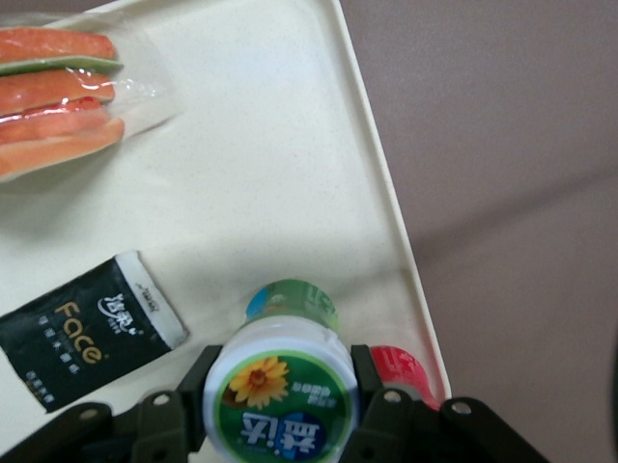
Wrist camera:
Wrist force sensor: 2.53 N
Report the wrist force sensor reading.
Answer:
2.53 N
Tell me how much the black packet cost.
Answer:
Can't tell from the photo.
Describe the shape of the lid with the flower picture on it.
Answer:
Round
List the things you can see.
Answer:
A cream tray holding a clear packet of orange sticks, a black Face packet, a green and white bottle and a red object, with black gripper jaws at the bottom edge.
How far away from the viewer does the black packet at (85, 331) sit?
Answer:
17.6 cm, roughly.
